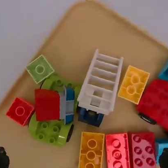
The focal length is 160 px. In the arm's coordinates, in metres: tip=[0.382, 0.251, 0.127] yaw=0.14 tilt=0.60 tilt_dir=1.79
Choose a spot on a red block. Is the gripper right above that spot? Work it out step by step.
Red block: pixel (117, 156)
Going straight down, the gripper lands at: (88, 136)
Offset right in the picture: about 0.042 m
Offset up in the picture: about -0.030 m
Picture right, in the arm's axes = (cos(yaw), sin(yaw)) = (cos(0.14), sin(0.14)) = (0.990, 0.140)
Picture up, in the arm's axes = (-sin(yaw), cos(yaw)) = (-0.140, 0.990)
Move = offset right * picture right + offset up * picture up = 0.042 * (0.990, 0.140) + (-0.030) * (-0.140, 0.990) = (0.046, -0.024) m
New position = tip + move = (0.382, 0.251) + (0.046, -0.024) = (0.428, 0.227) m
Length of the move = sqrt(0.046^2 + (-0.024)^2) = 0.052 m
Lined up (within 0.02 m)? 0.052 >= 0.02, so no
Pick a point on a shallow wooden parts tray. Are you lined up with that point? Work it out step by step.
Shallow wooden parts tray: pixel (83, 30)
Going straight down, the gripper lands at: (88, 136)
Offset right in the picture: about -0.007 m
Offset up in the picture: about 0.166 m
Picture right, in the arm's axes = (cos(yaw), sin(yaw)) = (cos(0.14), sin(0.14)) = (0.990, 0.140)
Picture up, in the arm's axes = (-sin(yaw), cos(yaw)) = (-0.140, 0.990)
Move = offset right * picture right + offset up * picture up = -0.007 * (0.990, 0.140) + 0.166 * (-0.140, 0.990) = (-0.030, 0.163) m
New position = tip + move = (0.382, 0.251) + (-0.030, 0.163) = (0.352, 0.414) m
Length of the move = sqrt((-0.030)^2 + 0.163^2) = 0.166 m
Lined up (within 0.02 m)? 0.166 >= 0.02, so no
